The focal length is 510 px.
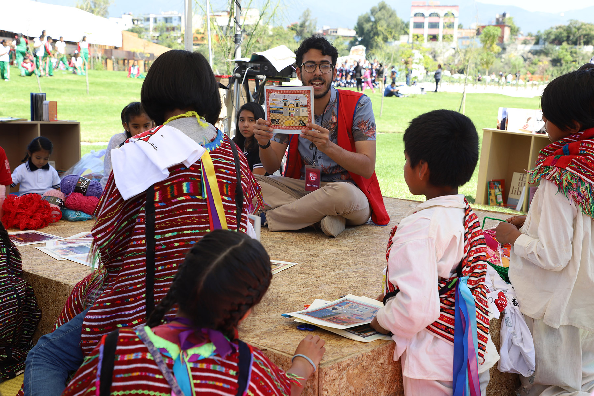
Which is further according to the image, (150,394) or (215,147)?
(215,147)

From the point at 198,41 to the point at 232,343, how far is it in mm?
22928

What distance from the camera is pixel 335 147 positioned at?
332cm

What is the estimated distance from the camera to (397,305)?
171 cm

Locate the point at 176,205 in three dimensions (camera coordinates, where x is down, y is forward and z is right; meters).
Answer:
(0.02, 1.69, -0.40)

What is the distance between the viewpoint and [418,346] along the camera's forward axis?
1864mm

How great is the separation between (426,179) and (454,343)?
0.59 m

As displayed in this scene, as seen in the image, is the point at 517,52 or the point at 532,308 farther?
the point at 517,52

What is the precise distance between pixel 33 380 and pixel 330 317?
1079mm

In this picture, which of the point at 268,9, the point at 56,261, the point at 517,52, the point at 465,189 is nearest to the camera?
the point at 56,261

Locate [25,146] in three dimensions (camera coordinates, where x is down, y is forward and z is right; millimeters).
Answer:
(-654, 6461, -3465)

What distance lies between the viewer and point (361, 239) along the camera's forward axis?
3656mm

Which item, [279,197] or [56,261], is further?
[279,197]

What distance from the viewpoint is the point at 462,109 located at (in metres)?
18.6

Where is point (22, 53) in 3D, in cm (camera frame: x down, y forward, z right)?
(-628, 2200, -1190)

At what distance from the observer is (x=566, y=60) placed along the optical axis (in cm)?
3812

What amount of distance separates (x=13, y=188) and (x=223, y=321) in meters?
5.23

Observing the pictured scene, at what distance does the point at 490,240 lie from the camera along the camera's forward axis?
2.87 metres

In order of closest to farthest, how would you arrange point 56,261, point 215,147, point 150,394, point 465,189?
1. point 150,394
2. point 215,147
3. point 56,261
4. point 465,189

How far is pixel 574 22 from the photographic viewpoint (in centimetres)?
5300

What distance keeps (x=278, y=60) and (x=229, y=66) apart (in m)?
7.04

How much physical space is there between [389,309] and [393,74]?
86.2 feet

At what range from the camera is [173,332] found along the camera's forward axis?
1.19 m
